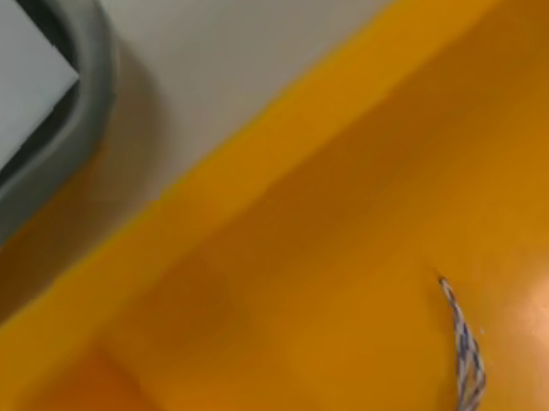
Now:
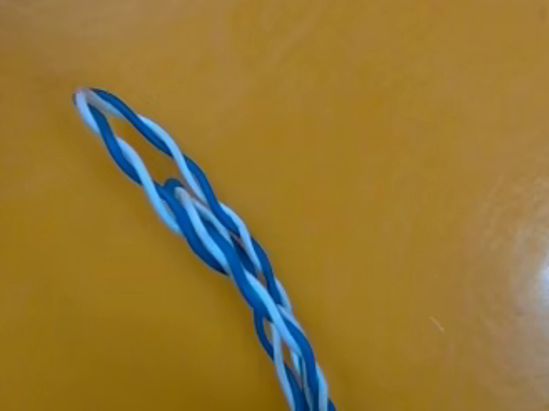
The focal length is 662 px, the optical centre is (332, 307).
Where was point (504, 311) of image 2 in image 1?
[541, 378]
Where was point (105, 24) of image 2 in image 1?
[439, 252]
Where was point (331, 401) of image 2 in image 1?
[472, 395]
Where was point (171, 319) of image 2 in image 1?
[427, 353]
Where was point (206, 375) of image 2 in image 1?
[432, 375]
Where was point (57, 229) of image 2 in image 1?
[399, 314]
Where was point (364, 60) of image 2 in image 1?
[520, 284]
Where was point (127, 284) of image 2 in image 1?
[416, 338]
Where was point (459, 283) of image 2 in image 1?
[529, 365]
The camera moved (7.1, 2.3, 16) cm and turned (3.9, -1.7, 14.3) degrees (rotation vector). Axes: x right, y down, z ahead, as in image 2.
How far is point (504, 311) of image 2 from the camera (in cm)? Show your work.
Match in image 1: (541, 378)
Lens distortion: small
Corrected for the turn = (541, 378) rotated by (-3.9, 1.7, -14.3) degrees = (581, 367)
Shift in x = 581 - 504 = 77 px
Pixels from centre = 581 - 332 = 249 px
Depth = (focal length * move right - pixels from centre * move ahead) / shift = (662 * 7.1 - 249 * 16) / 77 = (4700.2 - 3984) / 77 = 716.2 / 77 = 9.3 cm
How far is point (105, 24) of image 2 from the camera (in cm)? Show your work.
Match in image 1: (439, 252)
Lens distortion: small
Corrected for the turn = (439, 252) rotated by (-3.9, 1.7, -14.3) degrees = (447, 269)
Shift in x = 447 - 105 = 342 px
Pixels from centre = 447 - 332 = 115 px
Depth = (focal length * move right - pixels from centre * move ahead) / shift = (662 * 7.1 - 115 * 16) / 342 = (4700.2 - 1840) / 342 = 2860.2 / 342 = 8.4 cm
